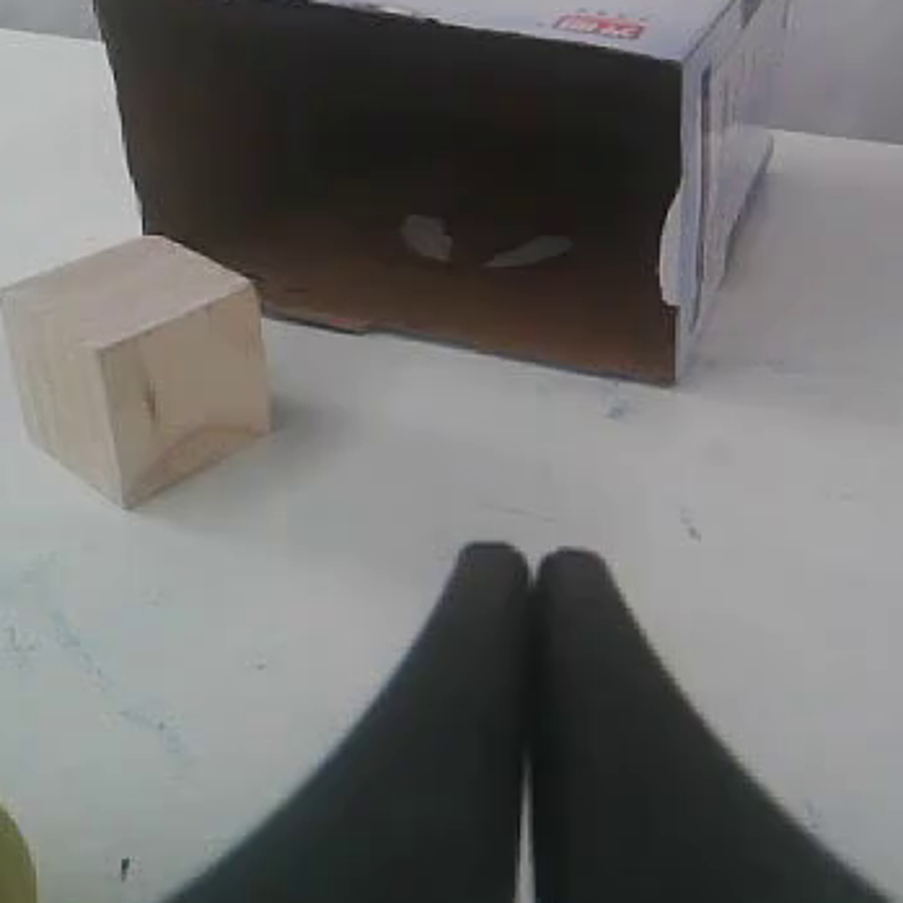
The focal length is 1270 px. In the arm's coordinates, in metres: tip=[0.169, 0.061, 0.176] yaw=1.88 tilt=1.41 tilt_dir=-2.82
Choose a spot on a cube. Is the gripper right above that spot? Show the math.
Cube: pixel (135, 368)
Going straight down, the gripper lands: below the picture
Error right in the picture ≈ -0.127 m
Error up in the picture ≈ 0.256 m
Picture right, in the arm's axes = (cos(yaw), sin(yaw)) = (cos(1.88), sin(1.88)) = (-0.304, 0.953)
Picture up, in the arm's axes = (-sin(yaw), cos(yaw)) = (-0.953, -0.304)
Move = error right · picture right + error up · picture up = -0.127 · (-0.304, 0.953) + 0.256 · (-0.953, -0.304) = (-0.205, -0.199) m
New position = tip + move = (0.169, 0.061) + (-0.205, -0.199) = (-0.036, -0.138) m
Distance to move = √((-0.205)² + (-0.199)²) = 0.286 m
Lined up (within 0.02 m)? 0.286 ≥ 0.02, so no
